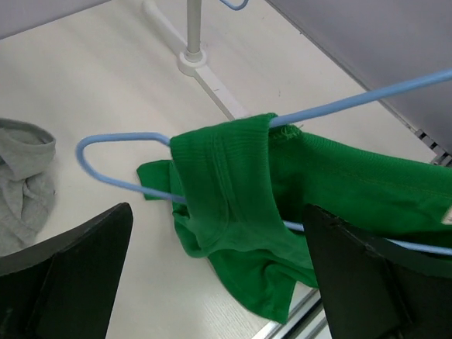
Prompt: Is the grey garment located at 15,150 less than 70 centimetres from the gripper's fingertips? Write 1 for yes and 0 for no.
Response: 1

